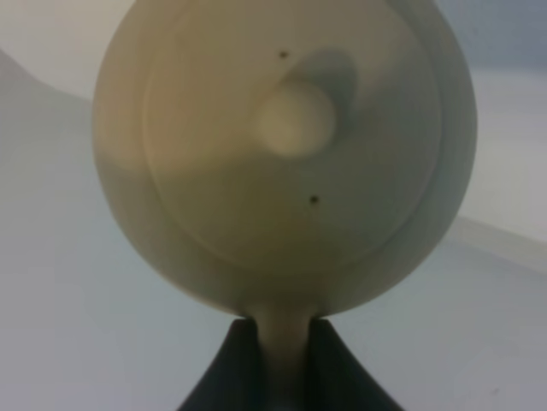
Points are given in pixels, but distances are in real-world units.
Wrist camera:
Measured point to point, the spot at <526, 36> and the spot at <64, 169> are 37 cm apart.
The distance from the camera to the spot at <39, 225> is 44 cm.
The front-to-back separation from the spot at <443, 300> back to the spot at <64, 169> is 6 cm.
